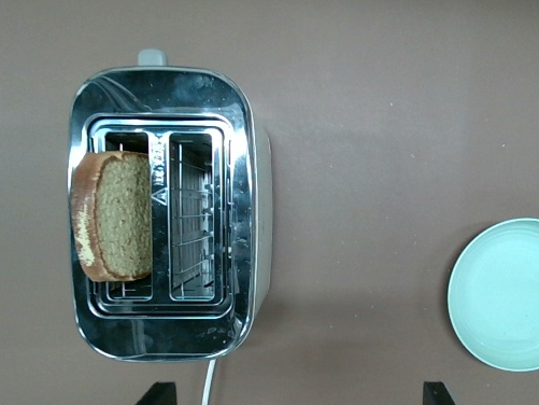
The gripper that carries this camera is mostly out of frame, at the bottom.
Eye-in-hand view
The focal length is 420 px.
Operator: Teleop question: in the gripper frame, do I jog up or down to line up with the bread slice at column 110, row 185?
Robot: Up.
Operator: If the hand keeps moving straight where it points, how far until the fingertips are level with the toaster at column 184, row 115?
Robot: 18.7 cm.
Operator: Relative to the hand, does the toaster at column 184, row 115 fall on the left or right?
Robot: Left.
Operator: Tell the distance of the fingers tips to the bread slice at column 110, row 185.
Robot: 23.8 cm.
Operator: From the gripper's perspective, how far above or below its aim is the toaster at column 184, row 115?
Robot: Up 14.2 cm.
